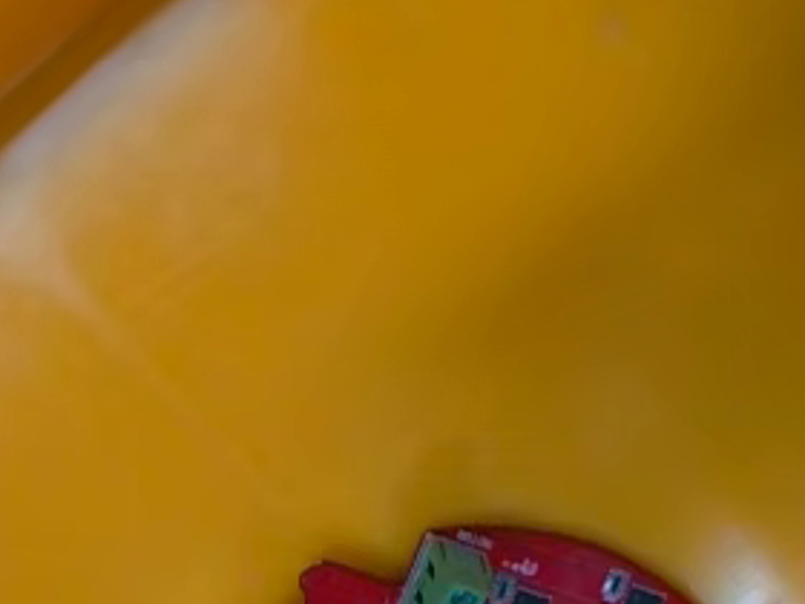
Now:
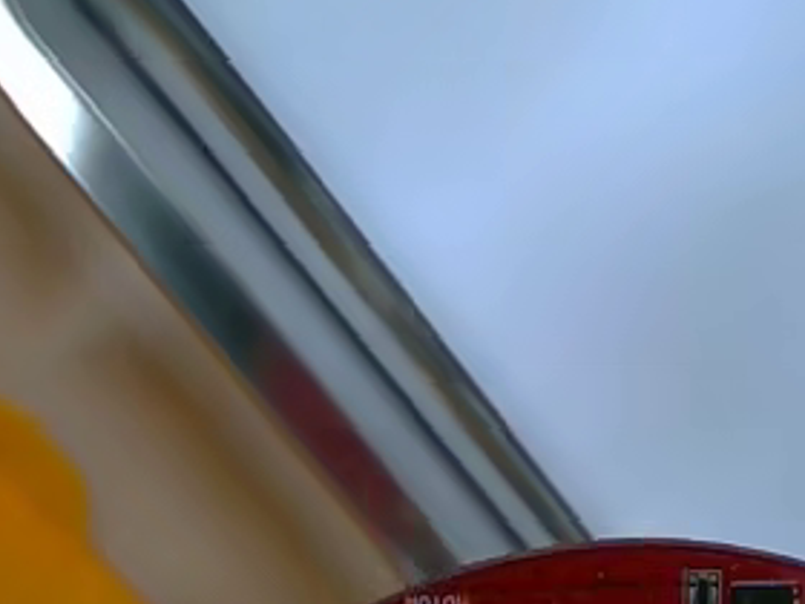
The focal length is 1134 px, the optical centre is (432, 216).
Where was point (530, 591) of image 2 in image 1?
moved
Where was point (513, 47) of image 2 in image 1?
out of view
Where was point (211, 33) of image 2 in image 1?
out of view
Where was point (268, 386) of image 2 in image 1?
out of view
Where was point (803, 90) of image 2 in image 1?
out of view
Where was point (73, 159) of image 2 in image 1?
out of view
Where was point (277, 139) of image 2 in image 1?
out of view
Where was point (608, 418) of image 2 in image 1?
out of view
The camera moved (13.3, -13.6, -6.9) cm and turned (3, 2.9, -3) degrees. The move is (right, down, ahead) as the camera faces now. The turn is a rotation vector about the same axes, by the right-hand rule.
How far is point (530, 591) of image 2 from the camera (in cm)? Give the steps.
In image 1: it moved, so can't triangulate
Depth ≈ 12.0 cm
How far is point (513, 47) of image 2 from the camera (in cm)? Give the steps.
In image 1: out of view, so can't triangulate
Depth ≈ 20.3 cm
